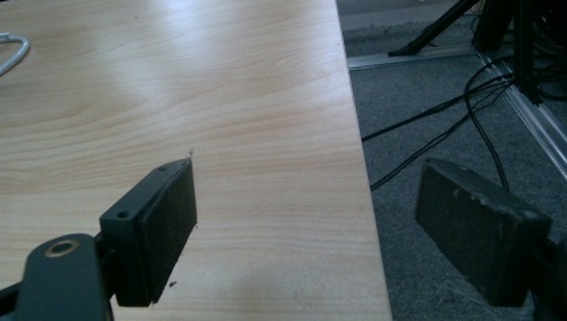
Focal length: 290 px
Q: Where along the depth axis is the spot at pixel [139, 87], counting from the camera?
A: 9.2 in
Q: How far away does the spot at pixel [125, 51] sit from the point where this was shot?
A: 11.2 in
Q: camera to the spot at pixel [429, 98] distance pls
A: 42.7 in
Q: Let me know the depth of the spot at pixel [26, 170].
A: 7.6 in
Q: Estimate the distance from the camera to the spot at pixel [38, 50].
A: 12.9 in
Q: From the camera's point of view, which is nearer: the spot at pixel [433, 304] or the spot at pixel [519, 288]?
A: The spot at pixel [519, 288]
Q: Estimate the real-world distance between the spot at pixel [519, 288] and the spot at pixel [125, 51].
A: 13.0 in
